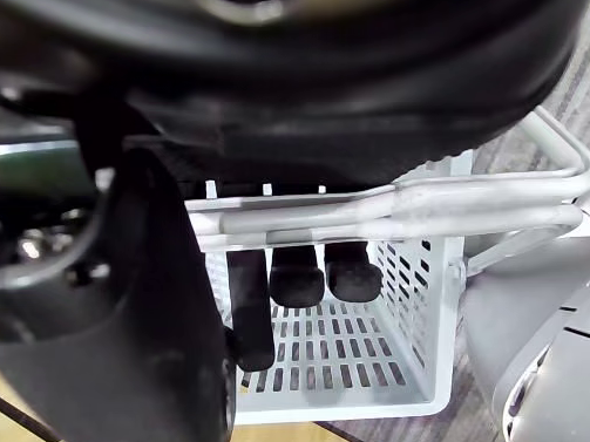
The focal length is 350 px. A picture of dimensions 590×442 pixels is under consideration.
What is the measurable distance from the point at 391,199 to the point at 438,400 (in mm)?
231

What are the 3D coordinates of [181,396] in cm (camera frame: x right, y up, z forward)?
(-1.9, -3.0, 6.0)

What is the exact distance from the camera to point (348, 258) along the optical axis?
0.12 metres

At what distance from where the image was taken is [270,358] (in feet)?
0.35

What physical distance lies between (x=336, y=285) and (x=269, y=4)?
95 millimetres

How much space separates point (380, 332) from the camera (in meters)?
0.32

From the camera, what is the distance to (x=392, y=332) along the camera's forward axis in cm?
31.0

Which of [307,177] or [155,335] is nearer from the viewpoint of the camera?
[155,335]

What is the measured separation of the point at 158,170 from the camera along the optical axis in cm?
5.7

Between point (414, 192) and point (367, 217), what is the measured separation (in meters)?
0.01

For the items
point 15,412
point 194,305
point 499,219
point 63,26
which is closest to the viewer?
point 63,26

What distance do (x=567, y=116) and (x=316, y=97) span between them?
2.312ft

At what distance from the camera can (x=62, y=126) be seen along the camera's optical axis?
0.04 meters

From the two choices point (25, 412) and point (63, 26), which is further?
point (25, 412)

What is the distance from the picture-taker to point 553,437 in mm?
101

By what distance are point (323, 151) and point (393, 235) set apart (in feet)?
0.12

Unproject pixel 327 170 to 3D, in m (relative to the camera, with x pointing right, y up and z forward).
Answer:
(0.007, 0.010, 0.072)

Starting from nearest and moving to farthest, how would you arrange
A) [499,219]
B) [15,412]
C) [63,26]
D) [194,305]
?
[63,26] < [194,305] < [499,219] < [15,412]

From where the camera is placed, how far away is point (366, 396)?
26.6 centimetres

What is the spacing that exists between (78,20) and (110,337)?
38 mm

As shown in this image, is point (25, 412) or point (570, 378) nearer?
point (570, 378)

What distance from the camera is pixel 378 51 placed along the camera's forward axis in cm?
4.4

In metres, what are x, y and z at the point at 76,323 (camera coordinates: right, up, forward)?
(-0.027, -0.013, 0.044)
